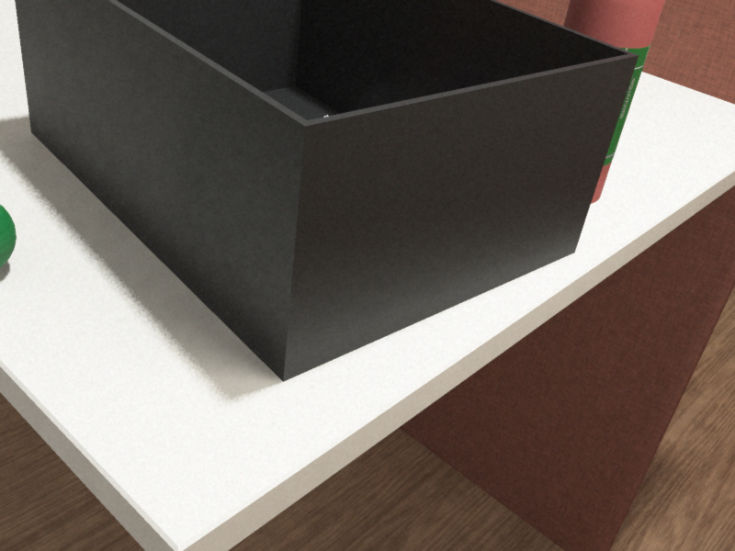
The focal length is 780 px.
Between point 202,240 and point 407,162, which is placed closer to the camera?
point 407,162

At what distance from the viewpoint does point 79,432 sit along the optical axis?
42.8cm

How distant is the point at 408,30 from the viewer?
72.5 centimetres

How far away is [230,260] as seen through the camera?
1.605ft

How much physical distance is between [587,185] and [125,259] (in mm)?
357

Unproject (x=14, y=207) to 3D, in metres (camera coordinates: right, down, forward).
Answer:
(-0.275, -0.053, 0.609)

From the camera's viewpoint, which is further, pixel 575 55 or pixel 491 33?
pixel 491 33

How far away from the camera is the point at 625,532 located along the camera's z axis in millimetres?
1595

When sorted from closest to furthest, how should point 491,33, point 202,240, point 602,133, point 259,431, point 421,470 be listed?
1. point 259,431
2. point 202,240
3. point 602,133
4. point 491,33
5. point 421,470

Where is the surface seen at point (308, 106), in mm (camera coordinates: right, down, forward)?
(-64, -183, 842)

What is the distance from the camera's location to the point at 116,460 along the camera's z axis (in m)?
0.415

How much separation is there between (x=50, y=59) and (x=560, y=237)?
0.435m

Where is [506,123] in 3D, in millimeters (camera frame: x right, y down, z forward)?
(89, -97, 499)

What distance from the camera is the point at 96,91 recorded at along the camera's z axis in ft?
1.882

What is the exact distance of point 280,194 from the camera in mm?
422

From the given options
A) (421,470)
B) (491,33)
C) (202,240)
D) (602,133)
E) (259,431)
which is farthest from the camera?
(421,470)

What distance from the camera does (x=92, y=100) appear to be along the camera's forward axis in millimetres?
585

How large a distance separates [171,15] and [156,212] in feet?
0.919

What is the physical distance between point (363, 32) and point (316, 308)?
1.323 feet

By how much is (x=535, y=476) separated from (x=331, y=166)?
1.246 m

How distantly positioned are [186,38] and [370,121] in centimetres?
42.1

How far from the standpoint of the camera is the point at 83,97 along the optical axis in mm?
597

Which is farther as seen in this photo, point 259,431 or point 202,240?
point 202,240
